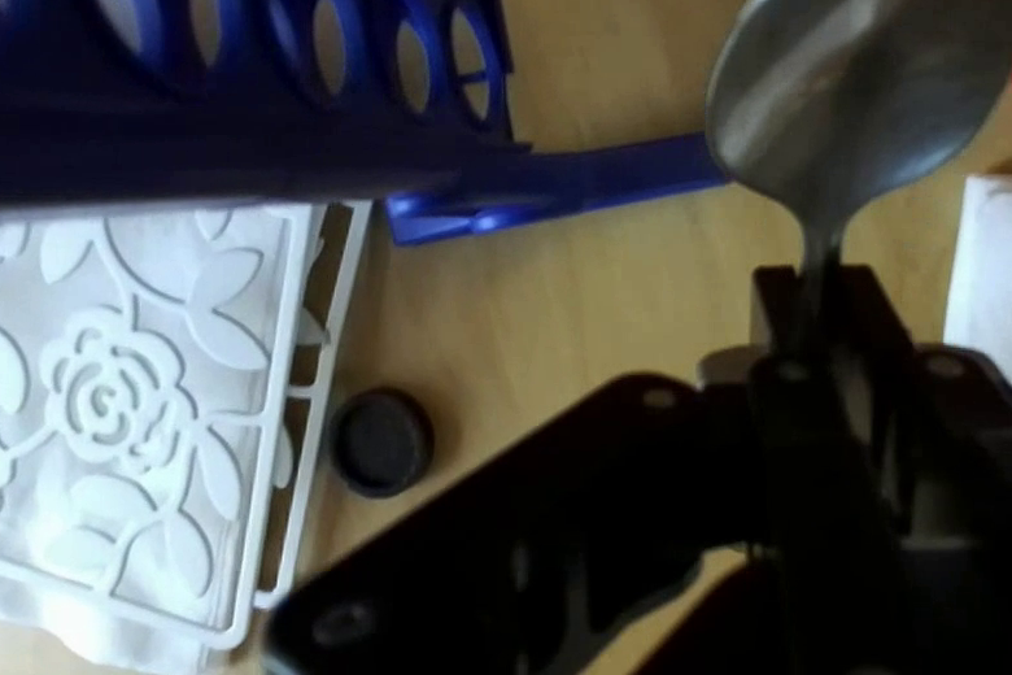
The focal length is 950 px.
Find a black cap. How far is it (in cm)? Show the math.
Position in the image: (380, 443)
Opposite edges: (382, 386), (382, 499)
Apparent size = 499 − 386 = 113 px
Actual size ≈ 3.3 cm
Distance = focal length × actual size / apparent size = 950 × 3.3 / 113 = 27.7 cm
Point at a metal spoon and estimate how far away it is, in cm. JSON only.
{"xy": [876, 52], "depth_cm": 13.6}
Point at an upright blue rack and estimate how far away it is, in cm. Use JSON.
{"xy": [240, 117], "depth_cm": 12.0}
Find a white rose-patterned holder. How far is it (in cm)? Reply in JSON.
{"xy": [109, 391], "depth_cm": 26.4}
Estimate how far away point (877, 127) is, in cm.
14.3
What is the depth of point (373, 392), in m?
0.281
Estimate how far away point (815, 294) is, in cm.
15.5
